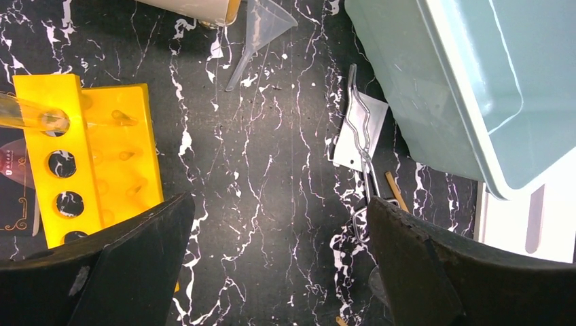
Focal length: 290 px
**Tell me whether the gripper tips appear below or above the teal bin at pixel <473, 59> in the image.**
Below.

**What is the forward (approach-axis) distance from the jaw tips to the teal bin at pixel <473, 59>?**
Roughly 30.8 centimetres.

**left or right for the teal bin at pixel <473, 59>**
Right.

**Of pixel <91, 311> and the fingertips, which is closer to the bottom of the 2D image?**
Pixel <91, 311>.

